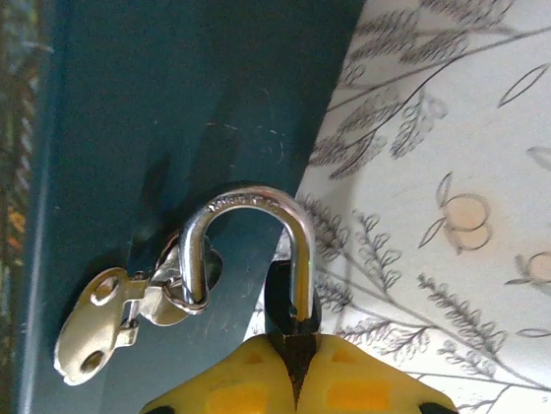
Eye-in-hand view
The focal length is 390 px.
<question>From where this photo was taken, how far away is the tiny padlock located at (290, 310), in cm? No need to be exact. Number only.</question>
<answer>9</answer>
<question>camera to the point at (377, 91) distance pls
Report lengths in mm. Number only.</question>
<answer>97</answer>
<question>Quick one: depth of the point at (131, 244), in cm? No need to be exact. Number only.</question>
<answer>8</answer>
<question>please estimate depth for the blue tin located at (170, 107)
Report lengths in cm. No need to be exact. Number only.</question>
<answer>7</answer>
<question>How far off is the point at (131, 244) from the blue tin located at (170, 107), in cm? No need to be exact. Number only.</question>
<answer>3</answer>
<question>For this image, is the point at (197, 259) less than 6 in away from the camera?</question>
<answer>Yes.</answer>
